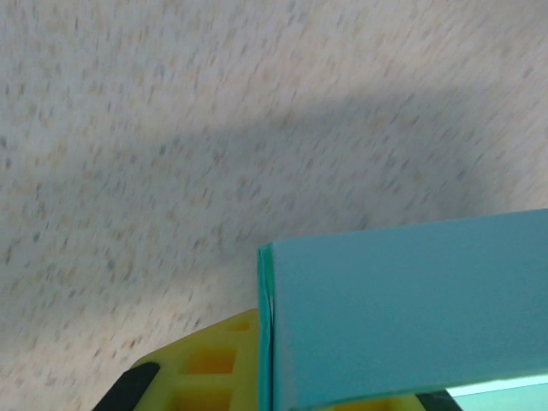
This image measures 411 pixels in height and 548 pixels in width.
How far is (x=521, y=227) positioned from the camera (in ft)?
0.246

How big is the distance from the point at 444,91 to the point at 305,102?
82 mm

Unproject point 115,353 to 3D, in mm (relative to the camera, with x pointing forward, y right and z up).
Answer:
(158, -76, -71)

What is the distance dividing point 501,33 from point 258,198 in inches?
6.98

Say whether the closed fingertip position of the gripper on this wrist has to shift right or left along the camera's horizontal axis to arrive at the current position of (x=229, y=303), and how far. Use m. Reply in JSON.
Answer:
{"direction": "left", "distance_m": 0.023}

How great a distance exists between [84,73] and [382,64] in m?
0.164

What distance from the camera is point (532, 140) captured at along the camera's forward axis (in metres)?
0.189

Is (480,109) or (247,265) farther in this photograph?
(480,109)

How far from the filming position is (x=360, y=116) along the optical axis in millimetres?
184

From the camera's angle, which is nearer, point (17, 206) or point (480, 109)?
point (17, 206)

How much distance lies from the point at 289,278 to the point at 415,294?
0.077 feet

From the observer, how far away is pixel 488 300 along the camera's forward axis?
0.059 meters

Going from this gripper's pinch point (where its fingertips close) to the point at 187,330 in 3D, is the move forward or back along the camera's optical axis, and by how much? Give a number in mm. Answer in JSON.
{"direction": "forward", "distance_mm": 69}

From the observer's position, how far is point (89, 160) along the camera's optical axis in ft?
0.558

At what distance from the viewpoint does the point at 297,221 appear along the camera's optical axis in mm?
173

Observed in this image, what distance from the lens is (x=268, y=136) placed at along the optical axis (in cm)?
17.9

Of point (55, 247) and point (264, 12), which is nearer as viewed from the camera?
point (55, 247)

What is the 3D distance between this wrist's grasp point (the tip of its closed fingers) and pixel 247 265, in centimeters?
7.7

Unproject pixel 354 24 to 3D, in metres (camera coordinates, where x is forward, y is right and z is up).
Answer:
(0.192, 0.046, 0.105)

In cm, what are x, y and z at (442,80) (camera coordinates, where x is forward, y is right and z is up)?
(19.1, 9.7, 7.2)

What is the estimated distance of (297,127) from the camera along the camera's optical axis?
18.0cm

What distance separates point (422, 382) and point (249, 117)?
154 mm

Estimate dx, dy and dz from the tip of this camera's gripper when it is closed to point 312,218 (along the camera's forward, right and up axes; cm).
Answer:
(8.1, 1.9, 2.7)

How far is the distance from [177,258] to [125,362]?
2.15 inches

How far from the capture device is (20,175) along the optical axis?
0.167m
